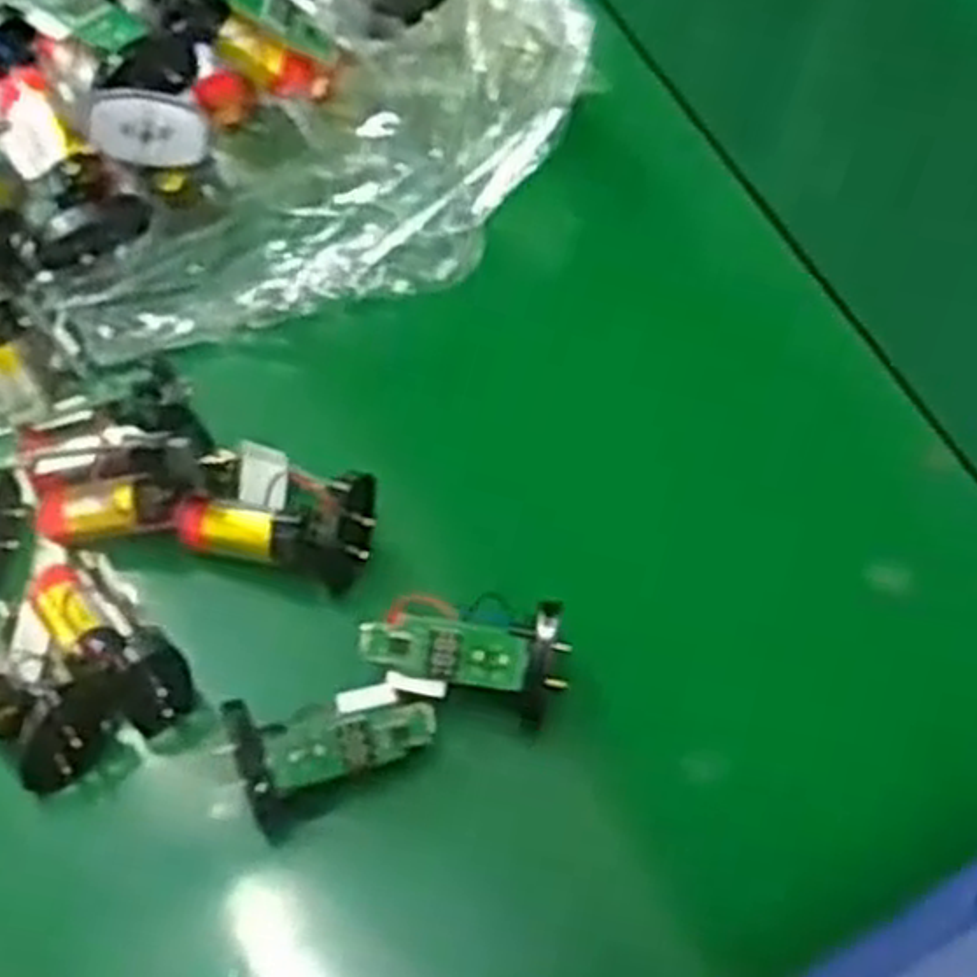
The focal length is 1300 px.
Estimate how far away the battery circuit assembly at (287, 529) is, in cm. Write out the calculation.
Edges: (177, 503), (370, 558)
Actual size ≈ 5.6 cm
Size in pixels = √((370 - 177)² + (558 - 503)²) = 201 px
Depth = focal length · actual size / size in pixels = 1300 · 5.6 / 201 = 36.2 cm
